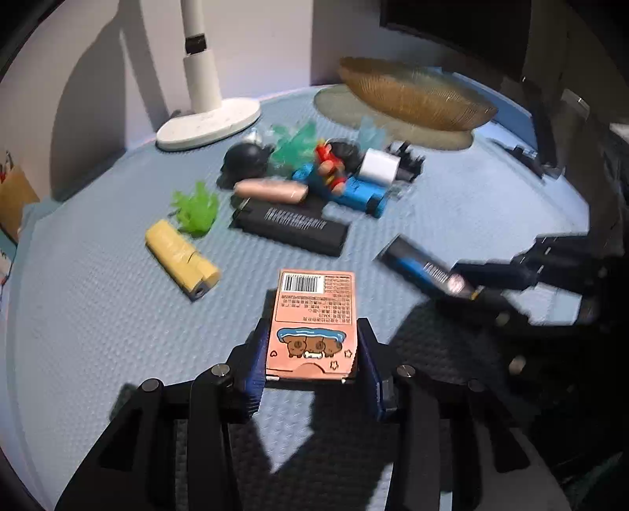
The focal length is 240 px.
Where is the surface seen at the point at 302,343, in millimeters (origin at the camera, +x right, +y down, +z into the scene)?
(-4, 35, 101)

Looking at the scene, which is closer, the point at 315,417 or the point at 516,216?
the point at 315,417

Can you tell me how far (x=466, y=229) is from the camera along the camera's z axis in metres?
0.18

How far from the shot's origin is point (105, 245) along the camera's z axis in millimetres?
163

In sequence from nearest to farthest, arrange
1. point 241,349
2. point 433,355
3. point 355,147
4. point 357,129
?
point 241,349
point 433,355
point 355,147
point 357,129

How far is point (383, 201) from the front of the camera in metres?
0.17

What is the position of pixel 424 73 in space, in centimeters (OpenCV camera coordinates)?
(23.0, -38.3, 33.8)

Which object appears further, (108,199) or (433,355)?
(108,199)

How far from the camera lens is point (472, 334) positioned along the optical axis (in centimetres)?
12.7

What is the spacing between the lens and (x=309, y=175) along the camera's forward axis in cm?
18.8

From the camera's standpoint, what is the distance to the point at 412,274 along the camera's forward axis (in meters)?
0.15

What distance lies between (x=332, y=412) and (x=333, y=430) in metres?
0.01

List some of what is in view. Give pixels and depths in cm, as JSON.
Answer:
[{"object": "pink printed box", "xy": [315, 318], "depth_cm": 10.8}, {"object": "yellow lighter", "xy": [181, 254], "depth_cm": 14.4}, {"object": "green plastic toy", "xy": [197, 212], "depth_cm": 16.3}, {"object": "long black lighter", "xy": [291, 226], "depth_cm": 15.8}]

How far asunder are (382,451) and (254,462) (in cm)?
6.6

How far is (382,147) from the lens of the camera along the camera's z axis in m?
0.20

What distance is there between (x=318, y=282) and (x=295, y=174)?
0.359 feet

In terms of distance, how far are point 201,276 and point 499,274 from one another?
0.592 ft

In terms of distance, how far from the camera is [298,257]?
0.16 meters
